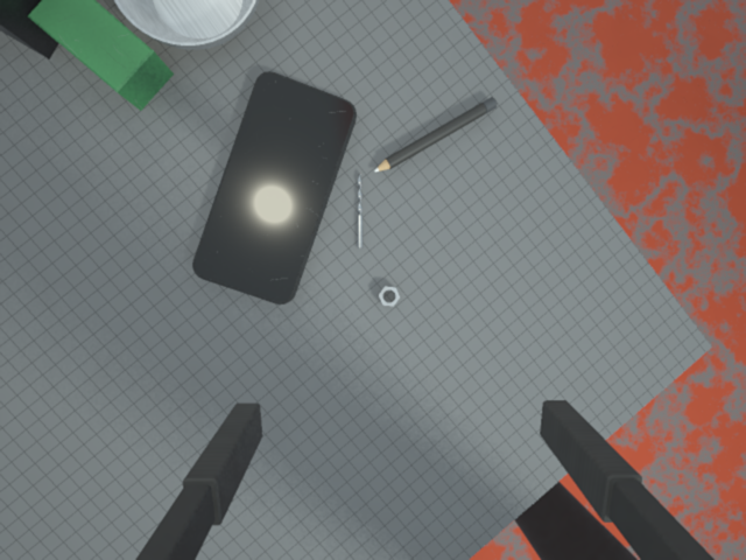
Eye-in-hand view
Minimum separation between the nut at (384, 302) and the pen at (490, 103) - 3 inches
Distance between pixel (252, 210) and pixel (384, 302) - 4 inches
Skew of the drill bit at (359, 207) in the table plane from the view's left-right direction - 90°
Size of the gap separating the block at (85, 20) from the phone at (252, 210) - 2 inches
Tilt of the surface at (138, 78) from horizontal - 89°
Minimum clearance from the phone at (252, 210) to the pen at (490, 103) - 1 inch
